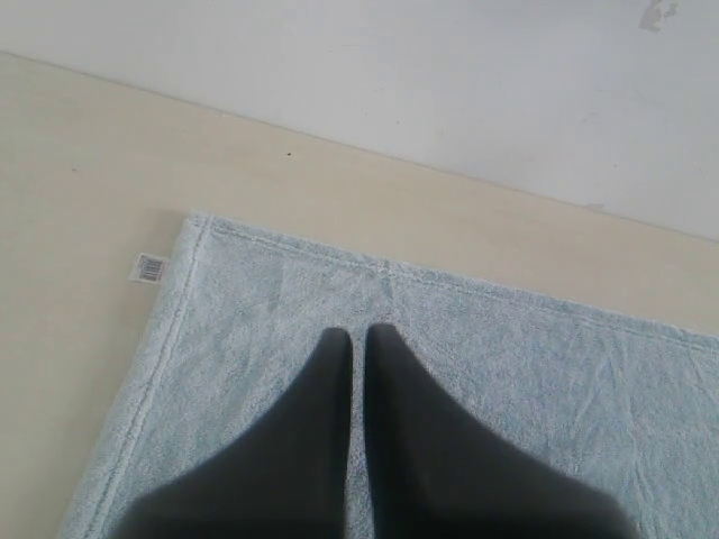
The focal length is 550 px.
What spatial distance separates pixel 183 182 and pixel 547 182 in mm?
411

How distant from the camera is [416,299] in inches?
19.28

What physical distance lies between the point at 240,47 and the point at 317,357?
0.538 metres

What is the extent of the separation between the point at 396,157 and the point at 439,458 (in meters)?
0.597

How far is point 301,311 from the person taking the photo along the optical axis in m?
0.447

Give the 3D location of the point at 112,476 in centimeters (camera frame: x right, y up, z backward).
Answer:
(-14.3, -13.6, -32.7)

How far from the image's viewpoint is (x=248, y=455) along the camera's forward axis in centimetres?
6.7

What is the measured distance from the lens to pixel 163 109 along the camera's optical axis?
60.3 cm

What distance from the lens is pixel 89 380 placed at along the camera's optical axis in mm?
366

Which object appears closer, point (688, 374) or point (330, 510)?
point (330, 510)

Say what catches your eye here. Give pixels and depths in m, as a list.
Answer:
- small white label [149, 268]: 0.443 m

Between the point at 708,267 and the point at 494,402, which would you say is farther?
the point at 708,267

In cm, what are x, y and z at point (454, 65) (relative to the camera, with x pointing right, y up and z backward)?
(9.8, 18.1, -56.2)

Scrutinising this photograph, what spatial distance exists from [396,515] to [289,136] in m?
0.584

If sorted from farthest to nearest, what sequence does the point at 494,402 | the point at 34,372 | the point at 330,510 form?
the point at 494,402 > the point at 34,372 > the point at 330,510

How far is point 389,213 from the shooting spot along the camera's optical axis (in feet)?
1.866

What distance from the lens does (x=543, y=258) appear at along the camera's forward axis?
0.580 m

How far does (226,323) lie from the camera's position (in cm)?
42.1
